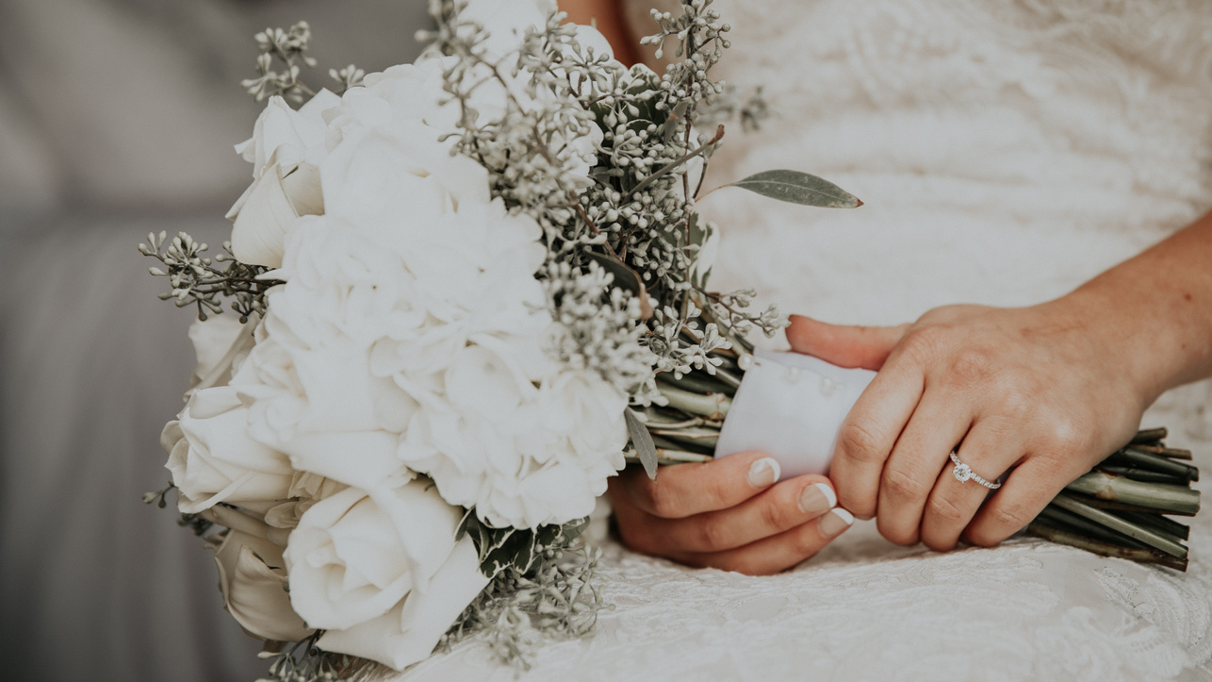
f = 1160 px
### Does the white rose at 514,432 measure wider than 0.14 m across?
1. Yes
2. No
2. No

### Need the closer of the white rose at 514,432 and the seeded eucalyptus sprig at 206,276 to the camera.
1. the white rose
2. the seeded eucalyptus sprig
1. the white rose

